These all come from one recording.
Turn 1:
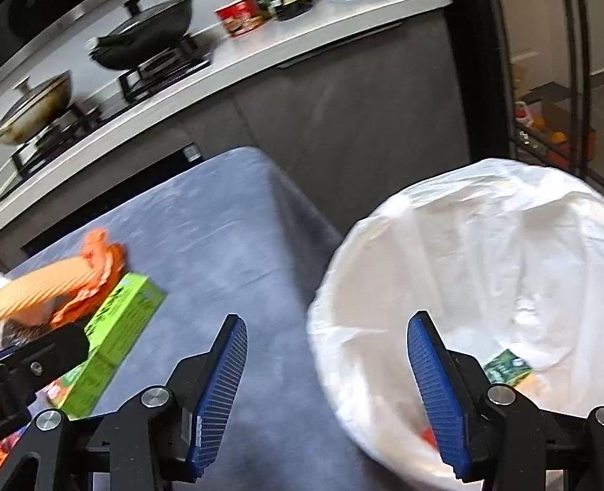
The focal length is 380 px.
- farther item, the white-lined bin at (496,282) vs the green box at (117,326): the white-lined bin
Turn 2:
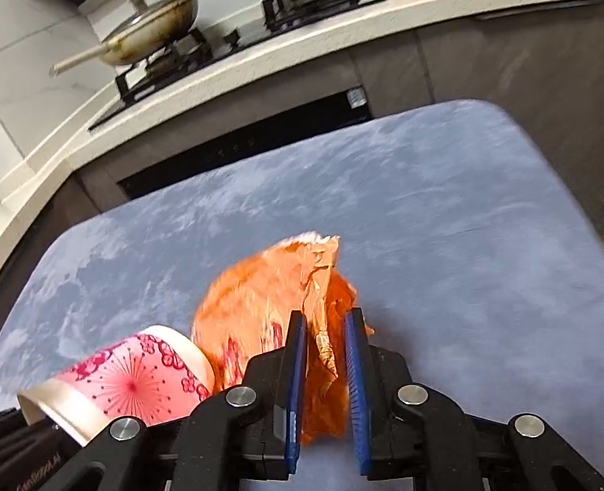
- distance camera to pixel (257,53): 61.2 centimeters
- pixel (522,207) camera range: 23.8 centimeters
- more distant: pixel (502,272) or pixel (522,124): pixel (522,124)
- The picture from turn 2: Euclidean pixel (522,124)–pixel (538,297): 61.7 centimeters
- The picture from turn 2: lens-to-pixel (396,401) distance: 7.2 centimeters
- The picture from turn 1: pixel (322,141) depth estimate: 84.6 centimeters
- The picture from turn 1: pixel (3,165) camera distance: 107.6 centimeters
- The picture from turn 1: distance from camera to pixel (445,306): 39.6 centimeters
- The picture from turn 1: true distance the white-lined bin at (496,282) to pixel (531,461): 34.1 centimeters
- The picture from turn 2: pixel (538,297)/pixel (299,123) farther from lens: pixel (299,123)
